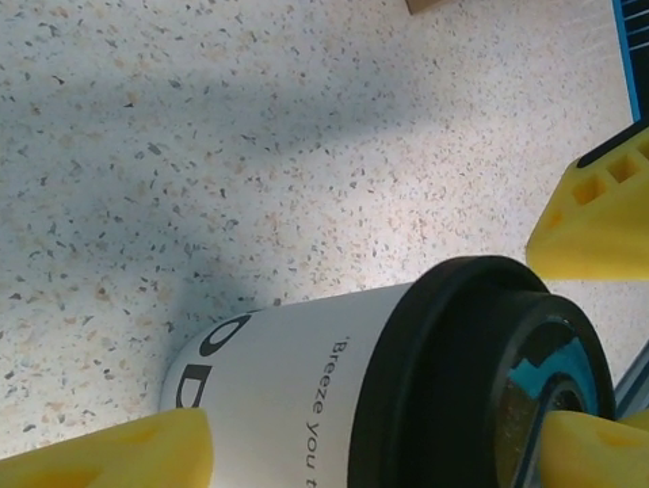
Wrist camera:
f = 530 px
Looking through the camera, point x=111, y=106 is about 0.18 m away.
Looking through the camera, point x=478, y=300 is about 0.11 m away.
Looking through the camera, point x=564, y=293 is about 0.40 m away.
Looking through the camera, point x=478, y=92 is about 0.34 m away.
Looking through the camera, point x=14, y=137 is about 0.16 m away.
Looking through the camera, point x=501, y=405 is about 0.09 m away.
